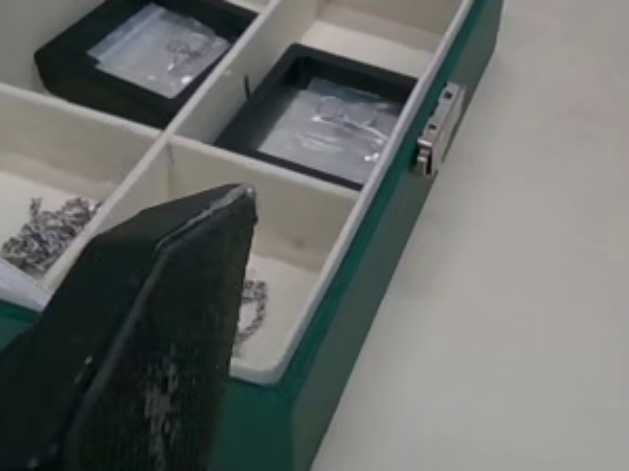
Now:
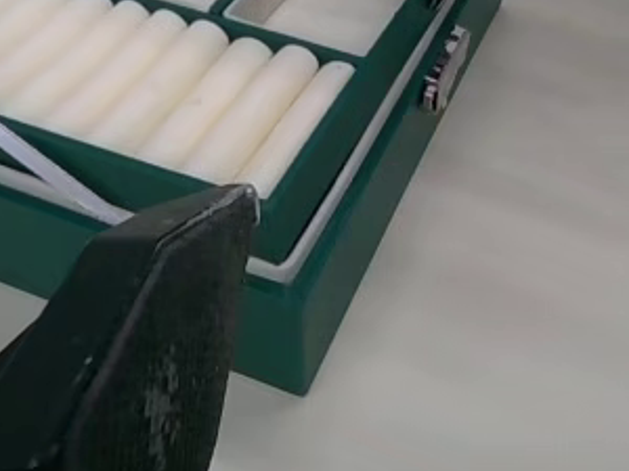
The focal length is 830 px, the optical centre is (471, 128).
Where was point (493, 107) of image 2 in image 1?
[486, 160]
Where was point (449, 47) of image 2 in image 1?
[443, 104]
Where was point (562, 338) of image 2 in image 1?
[570, 412]
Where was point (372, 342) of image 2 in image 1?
[369, 427]
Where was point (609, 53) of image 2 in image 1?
[602, 97]
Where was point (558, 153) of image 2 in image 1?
[556, 208]
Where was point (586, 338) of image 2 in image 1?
[595, 411]
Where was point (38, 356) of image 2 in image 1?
on the gripper
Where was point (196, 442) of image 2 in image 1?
on the gripper
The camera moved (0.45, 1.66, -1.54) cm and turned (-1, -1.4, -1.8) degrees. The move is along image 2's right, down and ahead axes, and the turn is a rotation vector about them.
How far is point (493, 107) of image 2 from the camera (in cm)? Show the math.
In image 1: (486, 160)
Lens distortion: small
With the camera's turn undone = (486, 160) rotated by (1, 1.4, 1.8) degrees = (505, 146)
Shift in y = 146 - 107 = 39 px
Pixels from centre = 146 - 128 = 18 px
Depth = (focal length * move down - pixels from centre * move ahead) / shift = (830 * 1.66 - 18 * (-1.54)) / 39 = (1377.8 - (-27.72)) / 39 = 1405.52 / 39 = 36.0 cm
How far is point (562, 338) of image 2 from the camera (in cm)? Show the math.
In image 1: (570, 412)
Lens distortion: small
With the camera's turn undone = (570, 412) rotated by (1, 1.4, 1.8) degrees = (581, 400)
Shift in y = 400 - 338 = 62 px
Pixels from centre = 400 - 128 = 272 px
Depth = (focal length * move down - pixels from centre * move ahead) / shift = (830 * 1.66 - 272 * (-1.54)) / 62 = (1377.8 - (-418.88)) / 62 = 1796.68 / 62 = 29.0 cm
